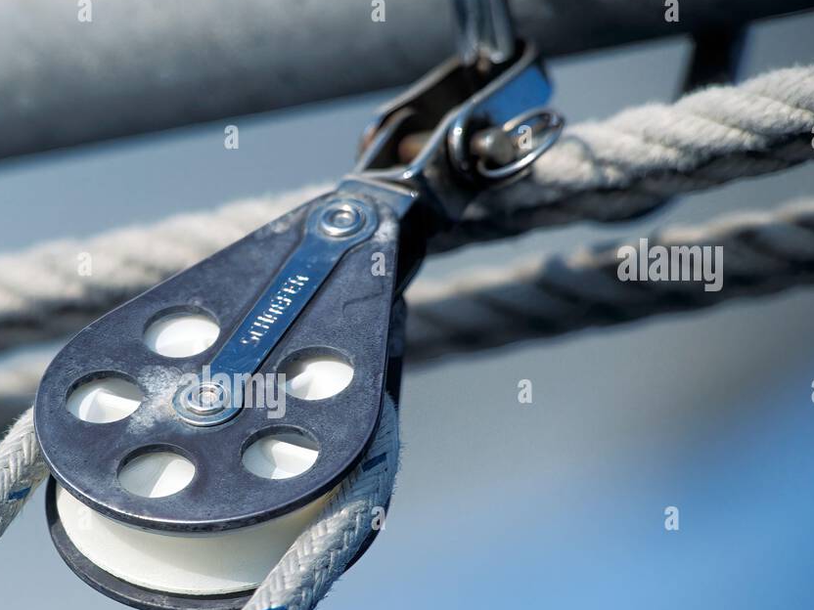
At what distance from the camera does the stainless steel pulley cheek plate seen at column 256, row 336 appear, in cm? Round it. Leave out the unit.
35
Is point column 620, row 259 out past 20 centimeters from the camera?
Yes.
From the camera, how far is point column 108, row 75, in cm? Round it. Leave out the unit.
40
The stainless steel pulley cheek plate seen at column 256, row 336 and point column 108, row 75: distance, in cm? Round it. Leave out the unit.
8
